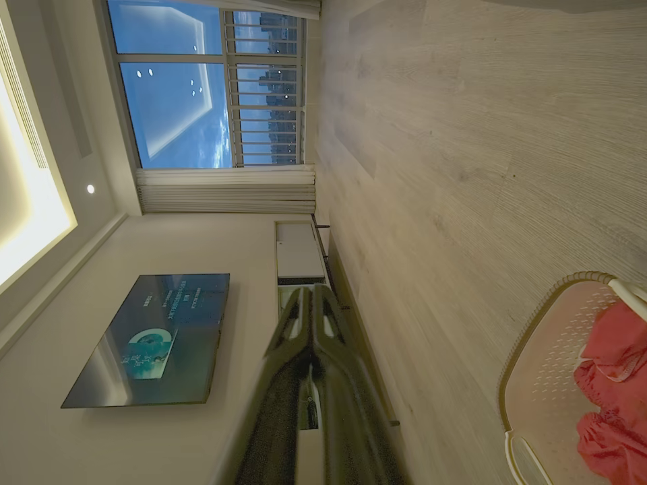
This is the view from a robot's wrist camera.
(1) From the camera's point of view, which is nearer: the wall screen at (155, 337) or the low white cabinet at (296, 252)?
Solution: The wall screen
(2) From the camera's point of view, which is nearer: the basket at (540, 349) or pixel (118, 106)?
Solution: The basket at (540, 349)
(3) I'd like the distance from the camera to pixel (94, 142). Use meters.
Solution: 3.700 meters
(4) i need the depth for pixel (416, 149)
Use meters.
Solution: 1.215 meters
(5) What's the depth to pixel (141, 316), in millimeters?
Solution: 2229 millimeters
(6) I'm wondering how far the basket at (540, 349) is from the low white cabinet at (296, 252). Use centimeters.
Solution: 202.7 centimeters
